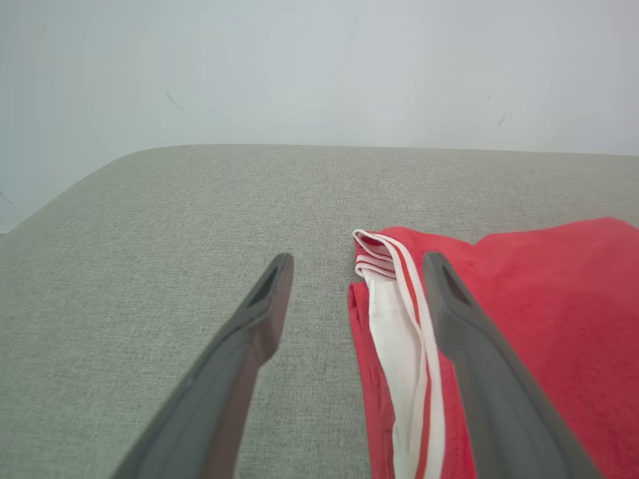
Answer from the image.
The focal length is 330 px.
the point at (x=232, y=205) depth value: 30.1 centimeters
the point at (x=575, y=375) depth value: 13.7 centimeters
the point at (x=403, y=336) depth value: 15.5 centimeters
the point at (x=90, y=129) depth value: 64.2 centimeters
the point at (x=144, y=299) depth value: 21.7 centimeters
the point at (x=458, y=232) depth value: 24.7 centimeters
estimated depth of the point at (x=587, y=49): 48.1 centimeters
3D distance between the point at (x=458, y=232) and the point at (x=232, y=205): 19.8 centimeters
